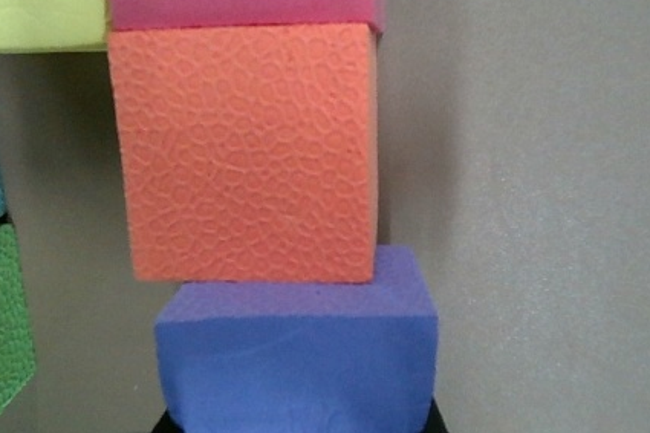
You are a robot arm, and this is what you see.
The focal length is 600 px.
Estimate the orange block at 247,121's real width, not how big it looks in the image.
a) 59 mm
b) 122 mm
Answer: a
